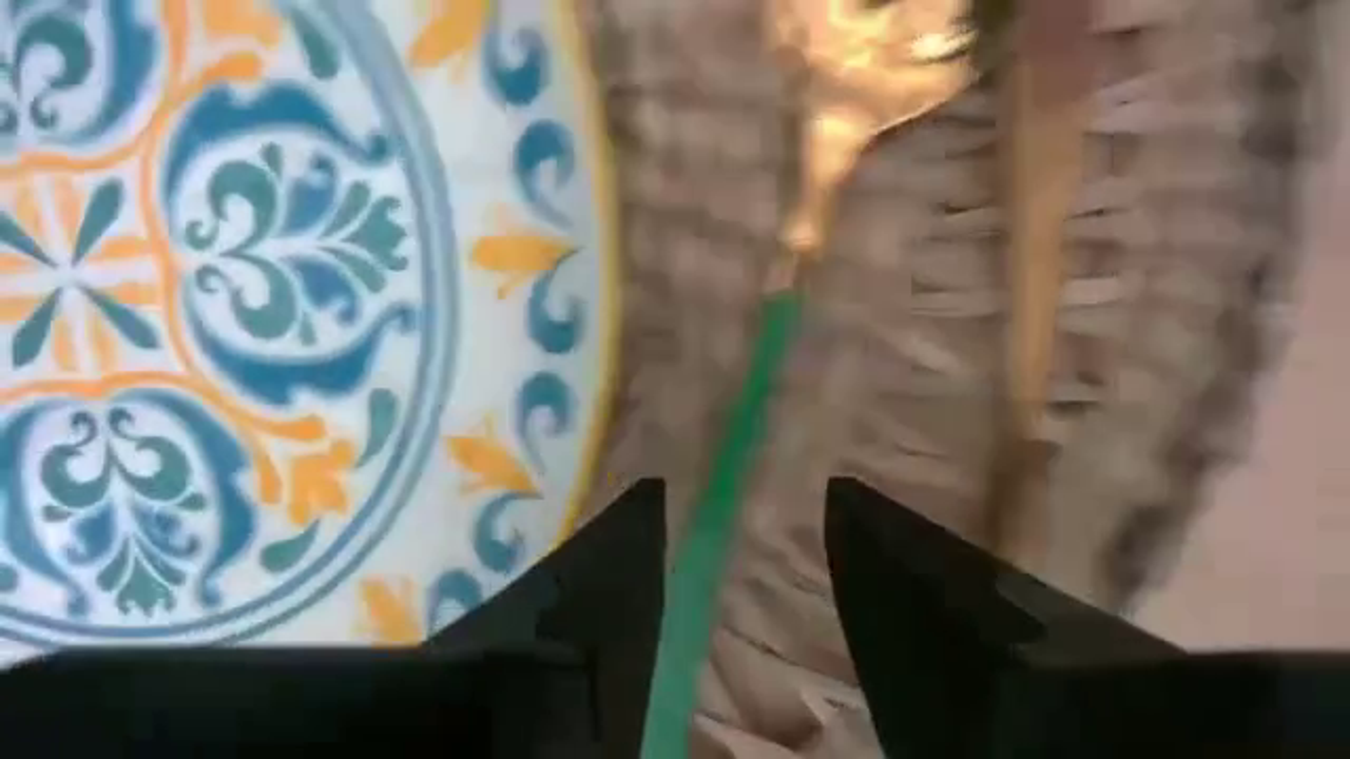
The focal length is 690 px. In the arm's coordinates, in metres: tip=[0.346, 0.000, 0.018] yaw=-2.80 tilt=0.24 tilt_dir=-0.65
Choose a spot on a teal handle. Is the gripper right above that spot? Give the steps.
Teal handle: at (701, 559)
Going straight down, the gripper lands at: (753, 461)
Error right in the image ≈ -0.010 m
Error up in the image ≈ -0.021 m
Image right, in the arm's axes = (cos(yaw), sin(yaw)) = (cos(-2.80), sin(-2.80)) = (-0.942, -0.335)
Image up, in the arm's axes = (-sin(yaw), cos(yaw)) = (0.335, -0.942)
Move = error right × image right + error up × image up = -0.010 × (-0.942, -0.335) + (-0.021) × (0.335, -0.942) = (0.002, 0.023) m
New position = tip + move = (0.346, 0.000) + (0.002, 0.023) = (0.348, 0.023) m
Distance to move = √(0.002² + 0.023²) = 0.023 m
Lined up (within 0.02 m)? 0.023 ≥ 0.02, so no
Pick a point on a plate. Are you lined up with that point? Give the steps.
Plate: at (214, 485)
Going straight down, the gripper lands at: (753, 461)
Error right in the image ≈ -0.104 m
Error up in the image ≈ -0.006 m
Image right, in the arm's axes = (cos(yaw), sin(yaw)) = (cos(-2.80), sin(-2.80)) = (-0.942, -0.335)
Image up, in the arm's axes = (-sin(yaw), cos(yaw)) = (0.335, -0.942)
Move = error right × image right + error up × image up = -0.104 × (-0.942, -0.335) + (-0.006) × (0.335, -0.942) = (0.096, 0.040) m
New position = tip + move = (0.346, 0.000) + (0.096, 0.040) = (0.442, 0.040) m
Distance to move = √(0.096² + 0.040²) = 0.104 m
Lined up (within 0.02 m)? 0.104 ≥ 0.02, so no
